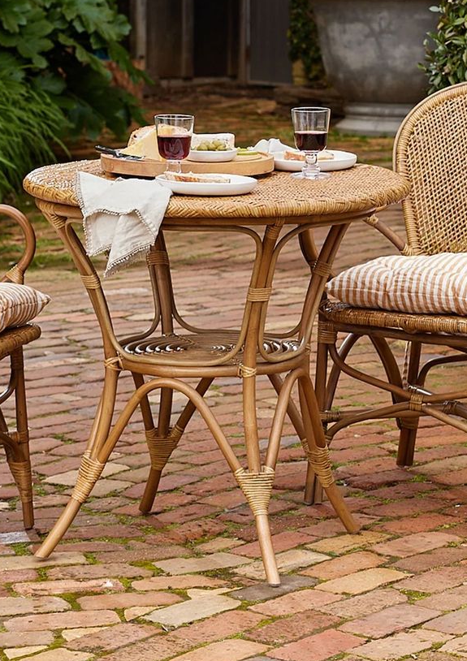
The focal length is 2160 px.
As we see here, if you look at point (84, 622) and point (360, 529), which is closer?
point (84, 622)

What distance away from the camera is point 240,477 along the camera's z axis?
5.12 metres

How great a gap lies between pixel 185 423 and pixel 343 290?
0.56 metres

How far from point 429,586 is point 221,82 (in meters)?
18.6

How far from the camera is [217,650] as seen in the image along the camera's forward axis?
4.43m

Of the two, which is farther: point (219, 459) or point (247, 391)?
point (219, 459)

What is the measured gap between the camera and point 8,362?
8.25m

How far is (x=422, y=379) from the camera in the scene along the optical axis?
6188mm

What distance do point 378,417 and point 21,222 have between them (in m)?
1.11

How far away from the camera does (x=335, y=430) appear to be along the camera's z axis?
19.6 ft

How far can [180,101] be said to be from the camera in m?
21.2

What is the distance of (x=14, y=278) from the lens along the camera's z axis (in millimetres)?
5691

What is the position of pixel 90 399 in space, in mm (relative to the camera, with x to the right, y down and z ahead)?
(-490, 238, 7379)

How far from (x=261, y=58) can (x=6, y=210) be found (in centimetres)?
1759

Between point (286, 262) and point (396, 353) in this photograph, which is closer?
point (396, 353)

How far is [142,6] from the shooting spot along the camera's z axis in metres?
22.1

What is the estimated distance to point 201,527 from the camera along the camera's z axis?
557 centimetres

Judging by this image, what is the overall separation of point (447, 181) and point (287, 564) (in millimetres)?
1703

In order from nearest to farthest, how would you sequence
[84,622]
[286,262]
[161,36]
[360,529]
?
[84,622] < [360,529] < [286,262] < [161,36]

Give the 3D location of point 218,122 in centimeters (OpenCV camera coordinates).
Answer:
(-12, -178, 1843)

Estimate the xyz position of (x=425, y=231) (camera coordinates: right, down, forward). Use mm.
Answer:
(572, -296, 6420)

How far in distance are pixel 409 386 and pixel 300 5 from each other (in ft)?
45.2

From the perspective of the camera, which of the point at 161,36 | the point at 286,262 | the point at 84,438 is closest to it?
the point at 84,438
